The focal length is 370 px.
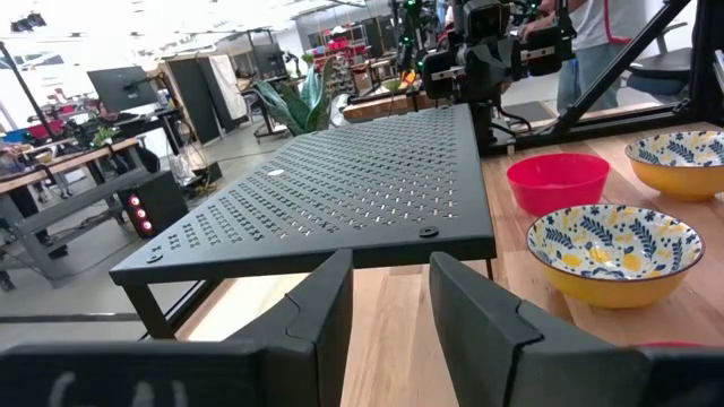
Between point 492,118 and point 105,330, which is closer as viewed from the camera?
point 492,118

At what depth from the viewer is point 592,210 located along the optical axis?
354mm

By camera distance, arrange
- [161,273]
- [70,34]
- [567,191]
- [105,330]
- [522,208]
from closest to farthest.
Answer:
[161,273]
[567,191]
[522,208]
[105,330]
[70,34]

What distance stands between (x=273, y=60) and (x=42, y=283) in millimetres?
3157

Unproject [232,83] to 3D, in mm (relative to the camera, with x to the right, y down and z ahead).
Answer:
(-1494, -1401, 4113)

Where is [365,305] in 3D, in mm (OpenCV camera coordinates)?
(1, 103, 382)

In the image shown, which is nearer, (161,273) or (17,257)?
(161,273)

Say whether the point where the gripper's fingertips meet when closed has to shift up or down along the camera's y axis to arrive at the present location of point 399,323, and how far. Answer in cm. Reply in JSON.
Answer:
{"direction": "down", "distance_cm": 9.2}

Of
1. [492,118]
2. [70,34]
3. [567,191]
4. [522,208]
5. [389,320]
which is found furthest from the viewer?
[70,34]

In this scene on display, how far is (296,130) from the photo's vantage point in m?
0.72

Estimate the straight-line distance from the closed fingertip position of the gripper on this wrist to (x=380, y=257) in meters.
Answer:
0.07

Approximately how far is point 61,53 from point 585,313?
207.47 inches

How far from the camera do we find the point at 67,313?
2563 mm

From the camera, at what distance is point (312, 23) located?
163.75 inches

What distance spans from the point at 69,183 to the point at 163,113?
42.20 inches

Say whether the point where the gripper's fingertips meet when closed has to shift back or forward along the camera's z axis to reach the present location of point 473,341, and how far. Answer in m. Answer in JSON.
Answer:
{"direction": "back", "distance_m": 0.033}

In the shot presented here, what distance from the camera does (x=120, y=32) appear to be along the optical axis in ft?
13.17

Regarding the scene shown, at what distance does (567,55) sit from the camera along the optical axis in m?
0.50

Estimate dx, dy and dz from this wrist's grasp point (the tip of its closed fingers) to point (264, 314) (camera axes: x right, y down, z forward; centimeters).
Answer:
(-2.8, 0.0, -4.3)

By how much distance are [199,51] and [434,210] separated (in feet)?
15.99

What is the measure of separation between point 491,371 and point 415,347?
0.870ft

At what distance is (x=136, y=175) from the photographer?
3494 millimetres

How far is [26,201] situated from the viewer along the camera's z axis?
122.46 inches

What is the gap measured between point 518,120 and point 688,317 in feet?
2.02

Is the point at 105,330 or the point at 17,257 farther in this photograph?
the point at 17,257

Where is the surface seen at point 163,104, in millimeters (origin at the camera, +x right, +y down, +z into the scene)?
(-2134, -1088, 3850)

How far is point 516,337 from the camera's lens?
2.40 inches
